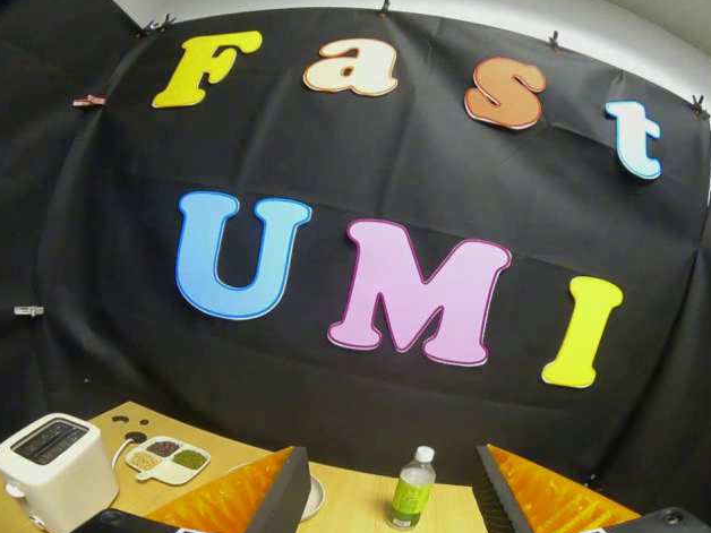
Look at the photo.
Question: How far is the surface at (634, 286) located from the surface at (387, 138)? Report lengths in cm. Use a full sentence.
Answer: The actual distance between the surface at (634, 286) and the surface at (387, 138) is close to 72.4 centimeters.

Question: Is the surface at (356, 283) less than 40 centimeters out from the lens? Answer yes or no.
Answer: No

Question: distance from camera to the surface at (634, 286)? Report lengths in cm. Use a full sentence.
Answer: In this image, the depth of the surface at (634, 286) is roughly 73.2 centimeters.

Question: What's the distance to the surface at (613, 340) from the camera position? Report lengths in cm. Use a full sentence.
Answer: The depth of the surface at (613, 340) is 73.6 centimeters.

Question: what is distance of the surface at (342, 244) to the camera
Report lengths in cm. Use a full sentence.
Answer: Judging by eye, the surface at (342, 244) is 79.4 centimeters from the camera.

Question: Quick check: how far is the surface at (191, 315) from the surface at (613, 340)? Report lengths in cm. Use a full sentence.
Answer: Taking depth into account, the surface at (191, 315) and the surface at (613, 340) are 103.4 centimeters apart.

